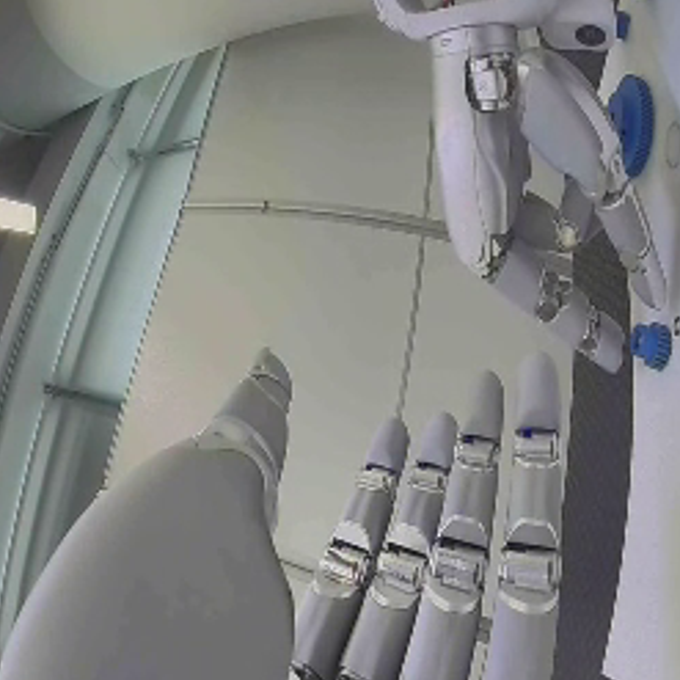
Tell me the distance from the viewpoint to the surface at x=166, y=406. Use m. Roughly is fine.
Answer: From where the picture was taken, the surface at x=166, y=406 is about 1.0 metres away.
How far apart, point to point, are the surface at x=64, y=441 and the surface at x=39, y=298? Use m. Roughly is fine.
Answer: From the surface at x=64, y=441 to the surface at x=39, y=298 it is 0.6 metres.
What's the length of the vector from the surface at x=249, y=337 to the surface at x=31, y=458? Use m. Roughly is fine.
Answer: The actual distance between the surface at x=249, y=337 and the surface at x=31, y=458 is close to 1.3 metres.
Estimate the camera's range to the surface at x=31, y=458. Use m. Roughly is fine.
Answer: From the look of it, the surface at x=31, y=458 is 1.3 metres from the camera.
